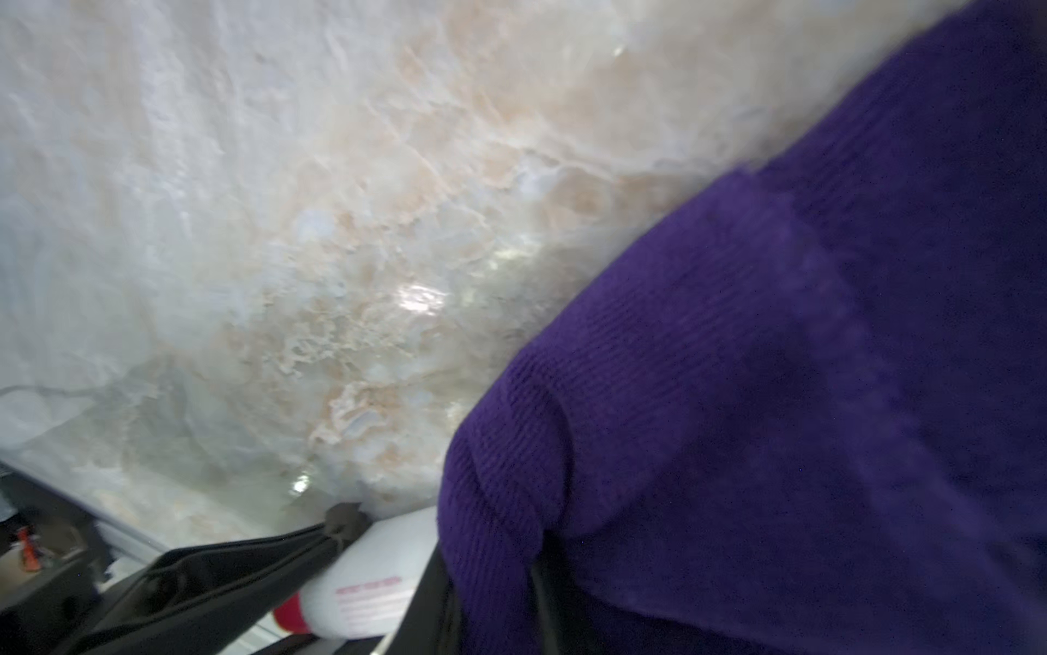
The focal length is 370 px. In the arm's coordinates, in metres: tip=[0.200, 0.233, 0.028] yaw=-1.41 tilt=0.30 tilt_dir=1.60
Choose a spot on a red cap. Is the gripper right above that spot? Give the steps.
Red cap: at (289, 617)
Where the gripper would land: (527, 478)
Gap right in the image: about -0.081 m
Gap up in the image: about -0.060 m
Image right, in the arm's axes = (cos(yaw), sin(yaw)) = (cos(-1.41), sin(-1.41)) = (0.160, -0.987)
Image up, in the arm's axes = (-sin(yaw), cos(yaw)) = (0.987, 0.160)
Move = gap right * image right + gap up * image up = -0.081 * (0.160, -0.987) + (-0.060) * (0.987, 0.160) = (-0.072, 0.070) m
Goal = tip + move = (0.200, 0.233) + (-0.072, 0.070) = (0.128, 0.303) m
Length of the move = sqrt((-0.072)^2 + 0.070^2) = 0.100 m
Lined up (within 0.02 m)? 0.100 >= 0.02, so no
